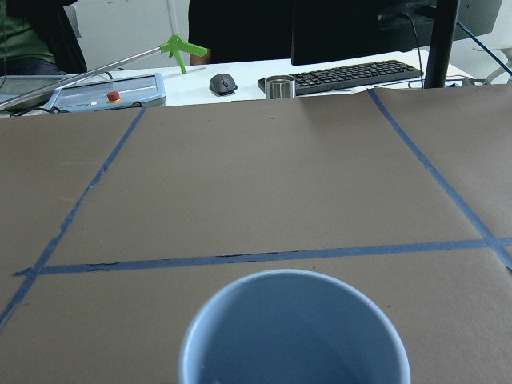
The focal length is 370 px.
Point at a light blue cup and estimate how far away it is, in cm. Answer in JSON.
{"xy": [280, 326], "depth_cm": 17.1}
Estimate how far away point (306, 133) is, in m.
0.533
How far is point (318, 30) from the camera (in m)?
0.675
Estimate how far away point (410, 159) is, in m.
0.450
